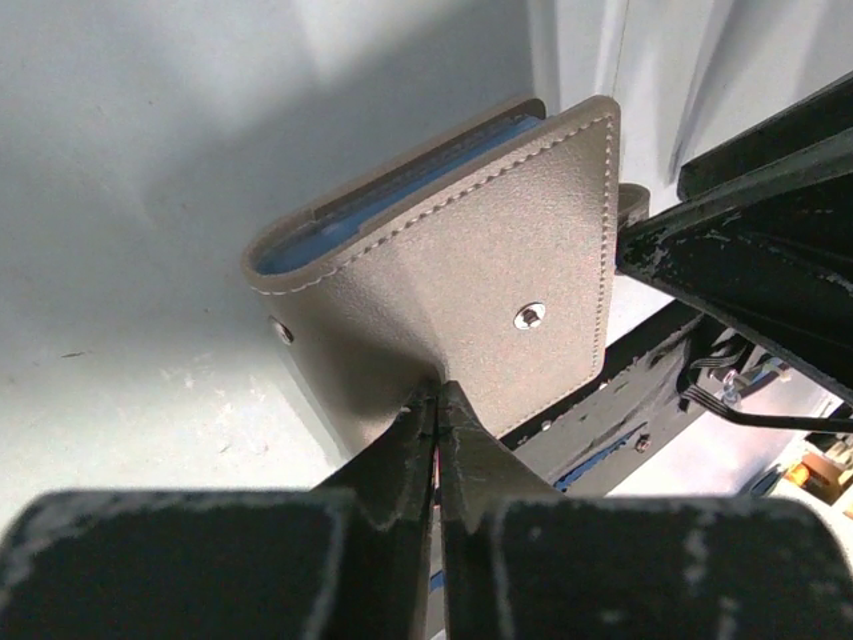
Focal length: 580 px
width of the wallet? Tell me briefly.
About 7.9 cm across.

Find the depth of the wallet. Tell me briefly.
It's roughly 11.8 cm from the lens.

